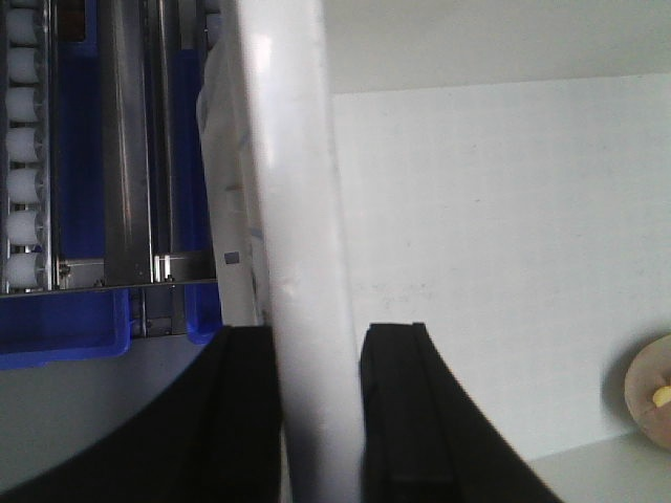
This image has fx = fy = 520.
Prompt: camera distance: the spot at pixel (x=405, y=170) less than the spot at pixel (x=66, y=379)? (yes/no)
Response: yes

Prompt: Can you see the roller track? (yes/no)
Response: yes

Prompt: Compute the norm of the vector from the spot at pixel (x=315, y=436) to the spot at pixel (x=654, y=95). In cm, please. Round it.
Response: 40cm

